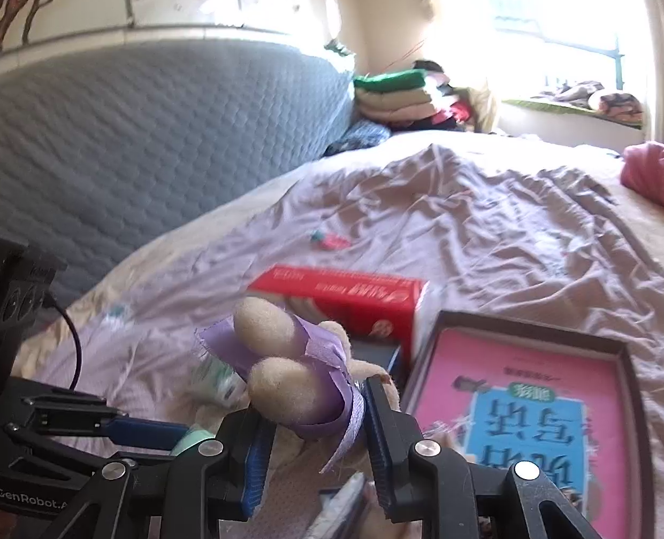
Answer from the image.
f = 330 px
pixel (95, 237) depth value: 57.6 cm
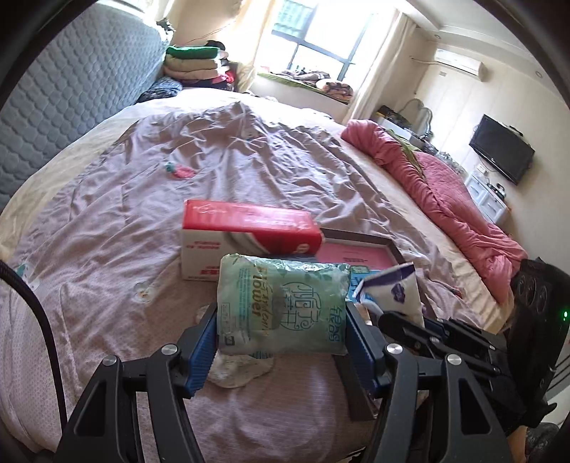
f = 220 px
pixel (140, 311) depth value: 20.6 cm
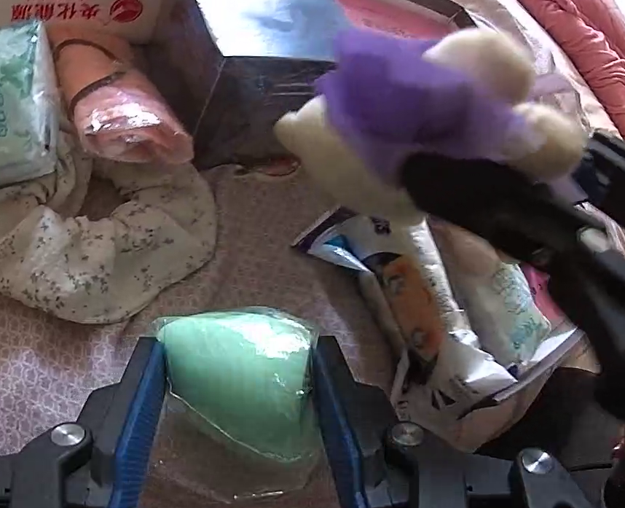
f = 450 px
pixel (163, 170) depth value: 16.4 cm
